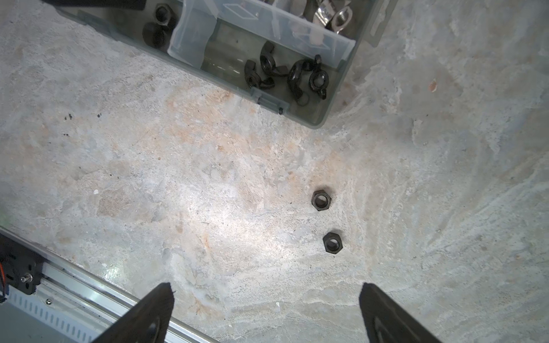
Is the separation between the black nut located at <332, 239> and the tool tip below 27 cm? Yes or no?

yes

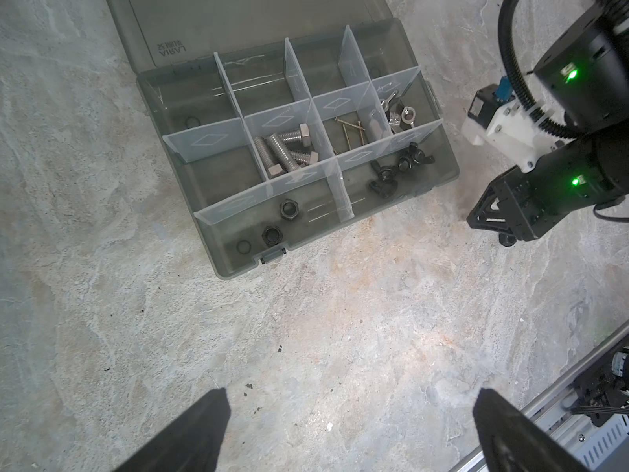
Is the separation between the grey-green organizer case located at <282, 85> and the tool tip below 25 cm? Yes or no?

no

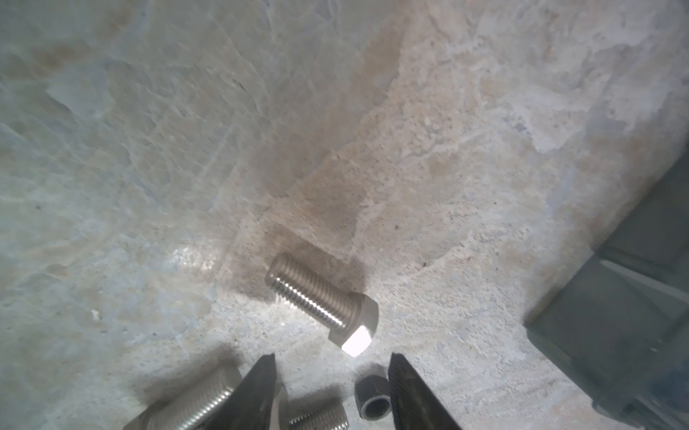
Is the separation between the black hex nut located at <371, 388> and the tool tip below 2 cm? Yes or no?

no

